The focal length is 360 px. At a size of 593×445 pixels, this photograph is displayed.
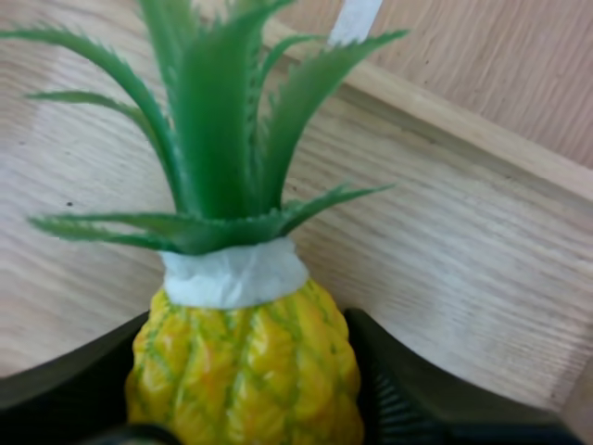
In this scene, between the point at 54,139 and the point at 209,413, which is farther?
the point at 54,139

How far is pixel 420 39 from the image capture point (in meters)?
0.123

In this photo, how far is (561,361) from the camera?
0.403 feet

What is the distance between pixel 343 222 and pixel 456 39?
0.074m

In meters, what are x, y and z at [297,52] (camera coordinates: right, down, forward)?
(0.000, -0.055, 0.114)

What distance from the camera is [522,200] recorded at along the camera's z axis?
0.388 ft

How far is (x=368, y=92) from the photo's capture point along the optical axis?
0.104 meters

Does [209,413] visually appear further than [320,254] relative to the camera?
No

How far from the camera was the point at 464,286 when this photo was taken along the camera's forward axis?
12.1 centimetres

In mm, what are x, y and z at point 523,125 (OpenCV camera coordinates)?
(78, -35, 124)

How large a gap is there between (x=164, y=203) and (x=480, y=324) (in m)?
0.115

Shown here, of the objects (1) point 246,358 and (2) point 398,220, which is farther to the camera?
(2) point 398,220

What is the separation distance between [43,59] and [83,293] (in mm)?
80

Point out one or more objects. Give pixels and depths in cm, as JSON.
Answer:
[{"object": "wooden tray", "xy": [463, 233], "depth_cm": 12.0}, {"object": "pineapple", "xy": [246, 372], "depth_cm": 7.0}]

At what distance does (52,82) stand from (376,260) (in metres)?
0.124

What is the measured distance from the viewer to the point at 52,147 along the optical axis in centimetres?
12.1

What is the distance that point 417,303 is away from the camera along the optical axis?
12.2 cm

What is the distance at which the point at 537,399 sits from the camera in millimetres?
124
